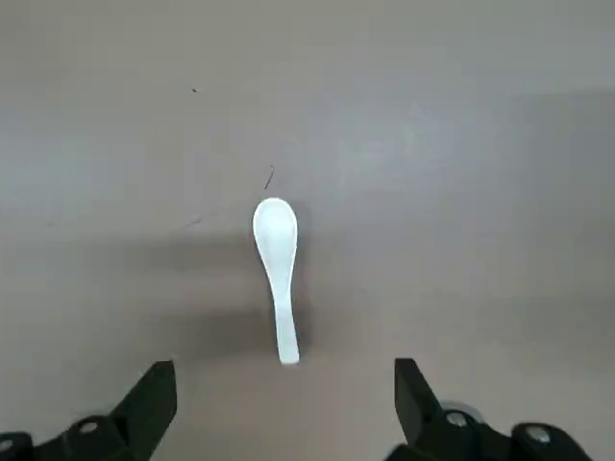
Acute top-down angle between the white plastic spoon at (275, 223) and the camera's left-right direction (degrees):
89°
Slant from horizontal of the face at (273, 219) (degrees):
1°
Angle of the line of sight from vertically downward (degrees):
5°
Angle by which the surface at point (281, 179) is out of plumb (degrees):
90°
